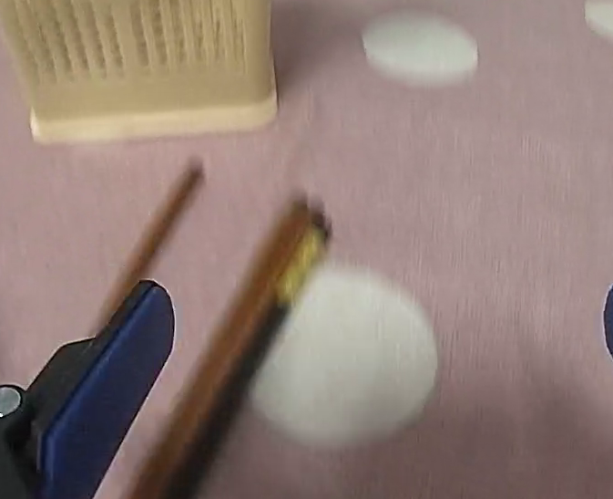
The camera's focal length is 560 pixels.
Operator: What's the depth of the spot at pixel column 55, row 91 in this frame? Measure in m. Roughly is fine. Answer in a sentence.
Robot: I'd say 0.24 meters.
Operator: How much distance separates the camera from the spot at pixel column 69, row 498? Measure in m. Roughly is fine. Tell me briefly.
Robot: Roughly 0.07 meters from the viewpoint.
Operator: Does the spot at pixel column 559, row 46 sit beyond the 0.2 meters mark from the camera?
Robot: yes
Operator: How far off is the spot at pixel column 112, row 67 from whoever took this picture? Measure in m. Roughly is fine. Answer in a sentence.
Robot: It's about 0.24 meters away.
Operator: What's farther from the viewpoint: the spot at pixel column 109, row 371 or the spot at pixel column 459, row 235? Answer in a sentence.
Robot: I'd go with the spot at pixel column 459, row 235.
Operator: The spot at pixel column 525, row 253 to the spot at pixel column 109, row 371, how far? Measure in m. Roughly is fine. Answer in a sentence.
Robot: The distance is about 0.18 meters.
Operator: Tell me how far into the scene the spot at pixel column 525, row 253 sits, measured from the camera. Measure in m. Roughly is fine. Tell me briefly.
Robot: Approximately 0.22 meters.
